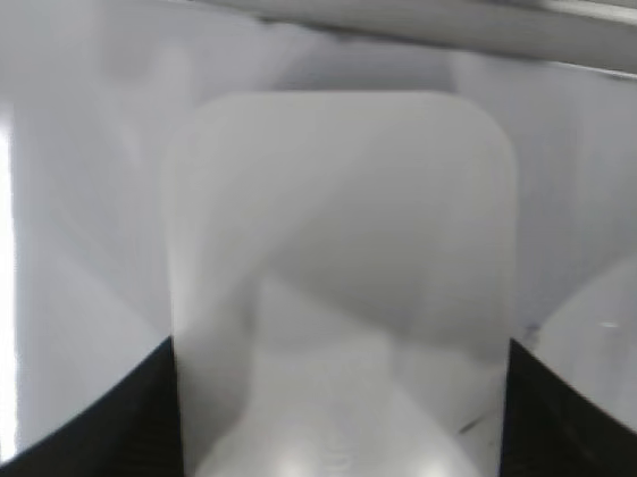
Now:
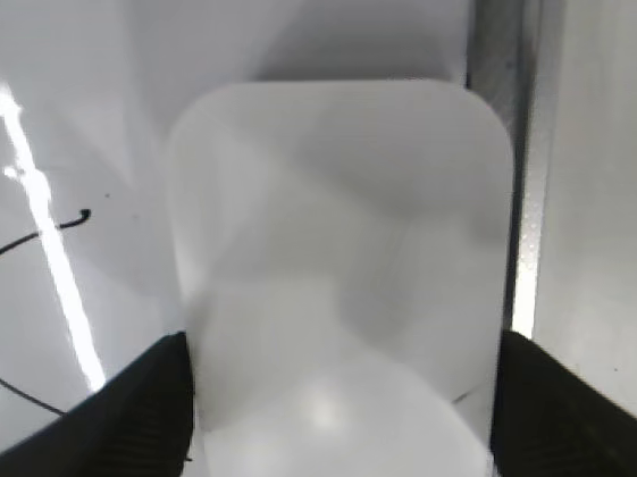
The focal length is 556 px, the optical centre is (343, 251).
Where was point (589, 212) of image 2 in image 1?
out of view
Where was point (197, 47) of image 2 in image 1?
out of view
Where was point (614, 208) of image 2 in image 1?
out of view
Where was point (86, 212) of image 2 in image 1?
out of view
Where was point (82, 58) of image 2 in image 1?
out of view
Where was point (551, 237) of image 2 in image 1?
out of view
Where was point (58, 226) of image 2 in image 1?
out of view
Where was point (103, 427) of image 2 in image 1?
on the gripper
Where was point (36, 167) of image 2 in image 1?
out of view
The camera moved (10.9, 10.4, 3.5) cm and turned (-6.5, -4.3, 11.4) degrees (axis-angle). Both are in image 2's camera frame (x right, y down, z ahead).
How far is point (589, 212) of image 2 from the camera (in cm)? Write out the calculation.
Same point in image 1: out of view, so can't triangulate
Estimated depth ≈ 13.6 cm
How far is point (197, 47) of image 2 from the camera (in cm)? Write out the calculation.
Same point in image 1: out of view, so can't triangulate
Estimated depth ≈ 11.5 cm
